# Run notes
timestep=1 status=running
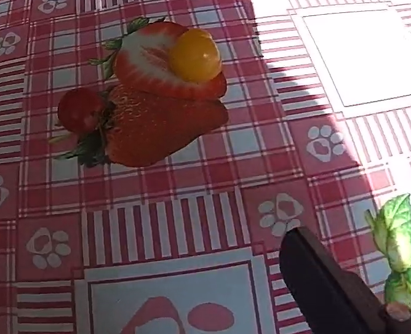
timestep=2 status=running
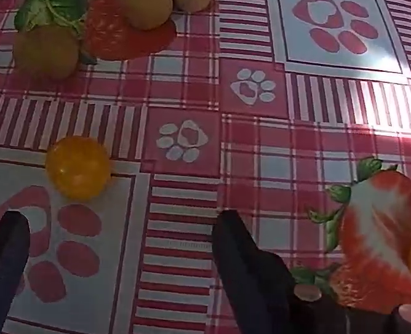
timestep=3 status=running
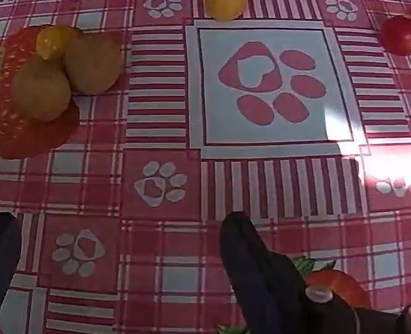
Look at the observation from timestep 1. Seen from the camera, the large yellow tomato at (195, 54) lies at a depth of 16.3 cm.
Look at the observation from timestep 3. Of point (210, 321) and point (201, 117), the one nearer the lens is point (210, 321).
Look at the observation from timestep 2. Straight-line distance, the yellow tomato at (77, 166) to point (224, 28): 9.6 cm.
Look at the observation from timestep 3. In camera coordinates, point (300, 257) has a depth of 13.3 cm.
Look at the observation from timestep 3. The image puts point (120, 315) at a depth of 12.3 cm.
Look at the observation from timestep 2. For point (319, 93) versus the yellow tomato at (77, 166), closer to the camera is the yellow tomato at (77, 166).
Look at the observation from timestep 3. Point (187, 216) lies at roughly 13.8 cm from the camera.
